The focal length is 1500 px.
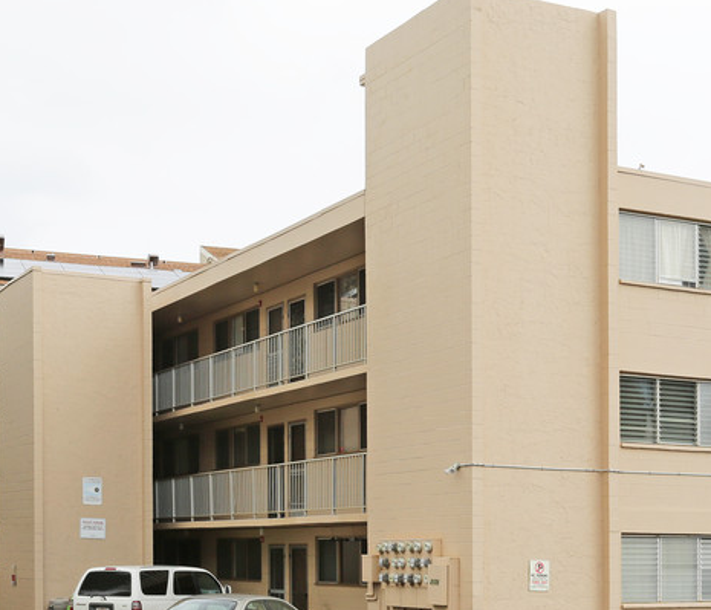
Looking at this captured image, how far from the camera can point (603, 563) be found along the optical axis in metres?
24.6

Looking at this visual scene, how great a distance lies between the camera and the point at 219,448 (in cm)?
3981

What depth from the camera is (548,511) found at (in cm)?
2420

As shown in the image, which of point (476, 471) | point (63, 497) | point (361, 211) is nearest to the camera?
point (476, 471)

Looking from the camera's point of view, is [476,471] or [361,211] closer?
[476,471]

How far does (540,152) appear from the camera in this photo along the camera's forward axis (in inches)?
972

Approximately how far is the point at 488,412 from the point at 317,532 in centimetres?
996

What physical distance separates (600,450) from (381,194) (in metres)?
6.02

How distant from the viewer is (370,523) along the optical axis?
26.9 m

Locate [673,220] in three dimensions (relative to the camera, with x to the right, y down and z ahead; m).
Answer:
(5.66, -1.50, 26.46)

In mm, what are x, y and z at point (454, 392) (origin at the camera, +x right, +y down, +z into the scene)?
(1606, 1408, 24245)

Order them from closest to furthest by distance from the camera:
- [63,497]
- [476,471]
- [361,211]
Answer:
[476,471] < [361,211] < [63,497]

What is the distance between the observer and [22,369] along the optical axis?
1490 inches

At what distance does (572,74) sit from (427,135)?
266 cm

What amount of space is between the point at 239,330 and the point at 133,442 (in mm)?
3786

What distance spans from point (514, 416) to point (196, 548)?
780 inches

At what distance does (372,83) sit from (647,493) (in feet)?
28.9

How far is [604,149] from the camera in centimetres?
2521

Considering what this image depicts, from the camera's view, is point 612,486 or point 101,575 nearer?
point 612,486

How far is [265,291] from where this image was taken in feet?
118

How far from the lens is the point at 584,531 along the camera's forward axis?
24.6 meters

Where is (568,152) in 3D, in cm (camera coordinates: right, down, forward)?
(356, -257, 2499)

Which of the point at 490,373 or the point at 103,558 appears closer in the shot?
the point at 490,373
